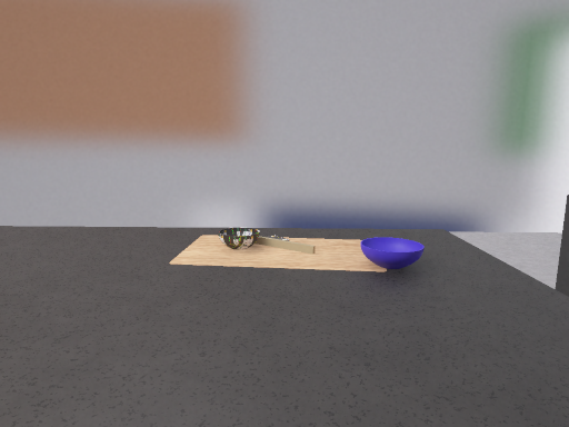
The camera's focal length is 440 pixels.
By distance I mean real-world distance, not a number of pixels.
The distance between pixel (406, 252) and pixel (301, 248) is 0.276 metres.
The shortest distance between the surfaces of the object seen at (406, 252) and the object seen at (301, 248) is 0.123 metres.
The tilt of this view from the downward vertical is 80 deg.
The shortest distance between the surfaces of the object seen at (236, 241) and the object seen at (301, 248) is 0.012 metres.
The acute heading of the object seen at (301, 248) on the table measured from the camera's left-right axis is 34 deg.
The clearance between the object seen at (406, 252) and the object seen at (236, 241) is 0.261 metres.
